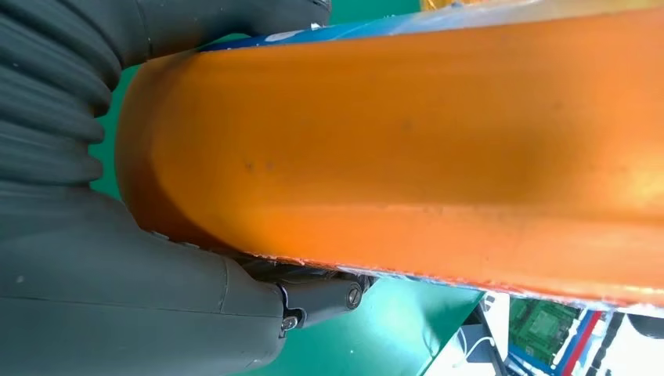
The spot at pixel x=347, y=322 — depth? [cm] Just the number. 44.0
